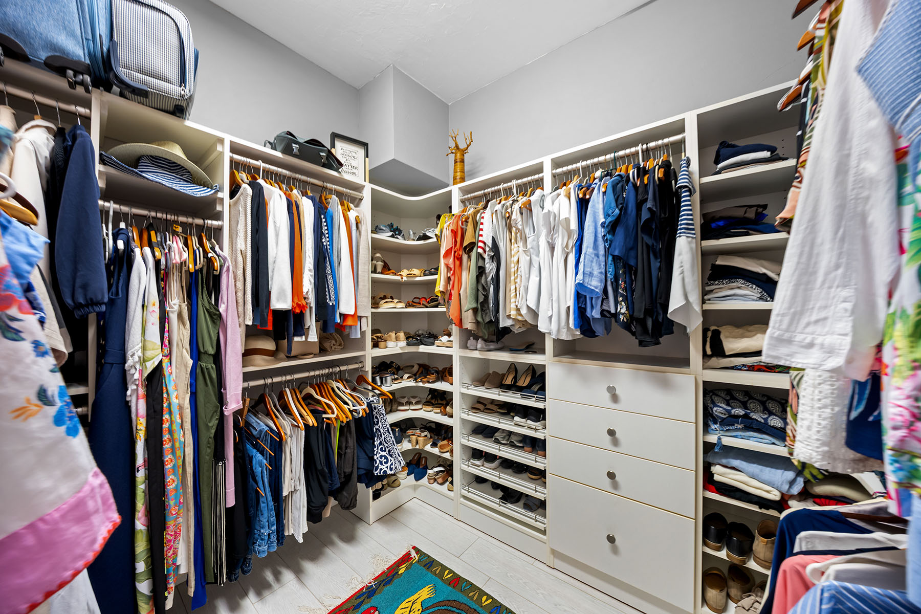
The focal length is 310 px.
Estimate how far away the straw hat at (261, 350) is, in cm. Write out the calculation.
Edges: (242, 356), (286, 357)
Physical size ≈ 22.8 cm
Size in pixels = √((286 − 242)² + (357 − 356)²) = 44 px
Depth = focal length × physical size ÷ size in pixels = 310 × 22.8 ÷ 44 = 160.6 cm
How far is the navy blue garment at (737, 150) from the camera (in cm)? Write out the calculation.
Edges: (713, 160), (777, 147)
Physical size ≈ 27.0 cm
Size in pixels = √((777 − 713)² + (160 − 147)²) = 65 px
Depth = focal length × physical size ÷ size in pixels = 310 × 27.0 ÷ 65 = 128.8 cm
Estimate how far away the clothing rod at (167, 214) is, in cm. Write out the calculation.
Edges: (98, 204), (223, 226)
Physical size ≈ 53.0 cm
Size in pixels = √((223 − 98)² + (226 − 204)²) = 127 px
Depth = focal length × physical size ÷ size in pixels = 310 × 53.0 ÷ 127 = 129.4 cm
